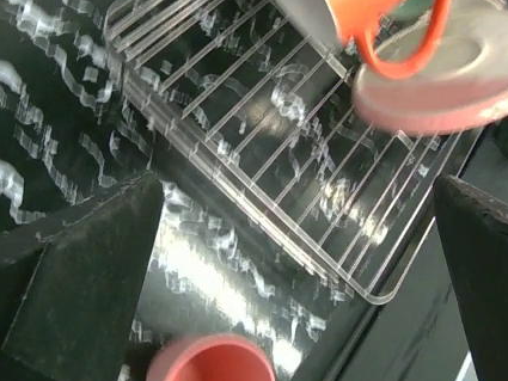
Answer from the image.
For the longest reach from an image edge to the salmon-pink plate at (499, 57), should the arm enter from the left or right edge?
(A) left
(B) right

(A)

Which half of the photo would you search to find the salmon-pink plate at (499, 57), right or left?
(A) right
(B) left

(A)

